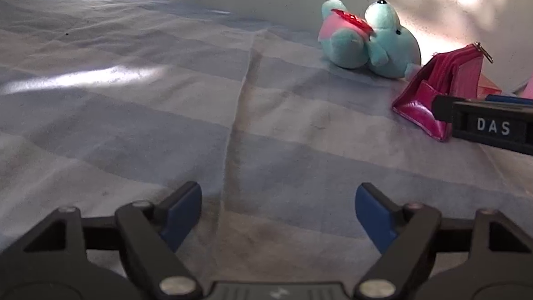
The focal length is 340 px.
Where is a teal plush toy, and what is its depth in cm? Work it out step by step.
Position in the image: (376, 42)
Edge pixels: (367, 66), (374, 2)
Apparent size = √((374 - 367)² + (66 - 2)²) = 64 px
Physical size ≈ 6.3 cm
Distance = focal length × physical size / apparent size = 340 × 6.3 / 64 = 33.5 cm
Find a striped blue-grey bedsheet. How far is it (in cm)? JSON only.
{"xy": [95, 99], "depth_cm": 20.7}
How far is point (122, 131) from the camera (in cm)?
18.9
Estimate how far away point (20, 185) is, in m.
0.14
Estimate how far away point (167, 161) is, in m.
0.18
